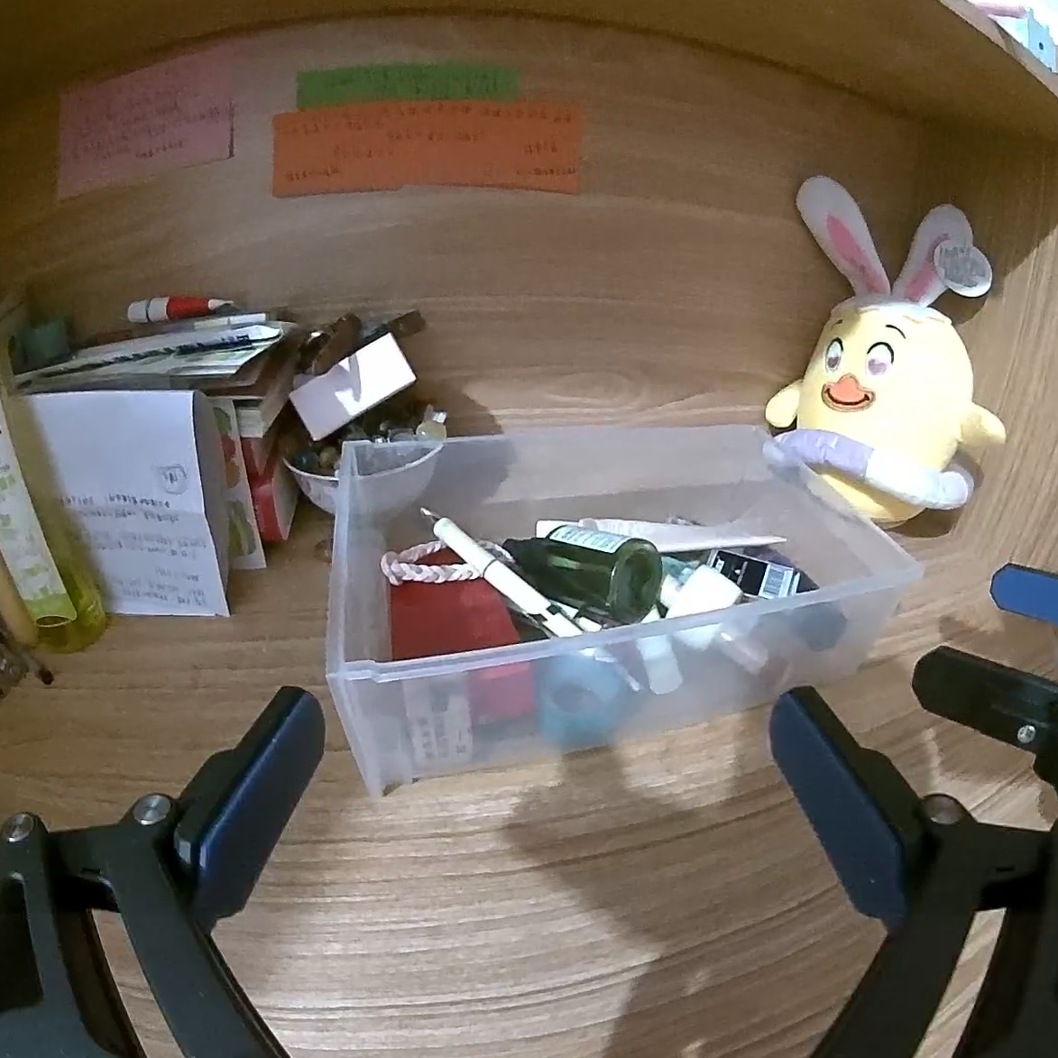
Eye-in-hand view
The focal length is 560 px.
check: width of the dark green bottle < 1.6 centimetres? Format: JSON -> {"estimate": false}
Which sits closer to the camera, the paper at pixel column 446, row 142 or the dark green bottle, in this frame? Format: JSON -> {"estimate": "dark green bottle"}
